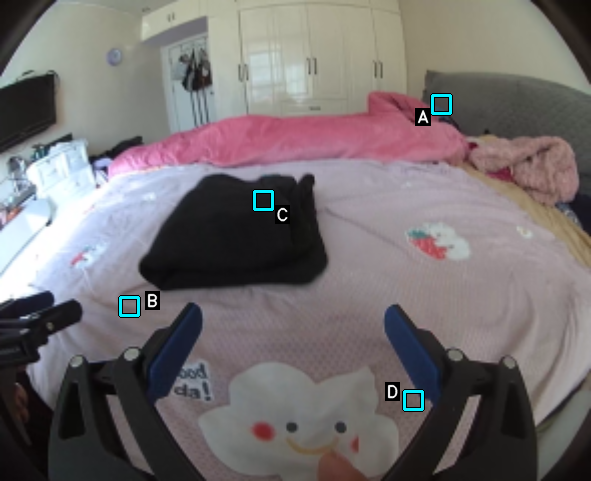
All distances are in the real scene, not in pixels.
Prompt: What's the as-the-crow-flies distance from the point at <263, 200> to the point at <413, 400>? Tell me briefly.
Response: Roughly 25 centimeters in a straight line.

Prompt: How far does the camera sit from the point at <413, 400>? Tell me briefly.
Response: Estimated at 11 centimeters.

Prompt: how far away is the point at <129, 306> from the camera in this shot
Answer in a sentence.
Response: The camera is 20 centimeters from the point at <129, 306>.

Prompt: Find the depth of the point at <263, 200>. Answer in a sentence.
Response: It's 26 centimeters away.

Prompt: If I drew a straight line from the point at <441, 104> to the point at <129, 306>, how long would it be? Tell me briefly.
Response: Looks like 210 centimeters.

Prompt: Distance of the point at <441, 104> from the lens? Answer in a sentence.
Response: That's 127 centimeters.

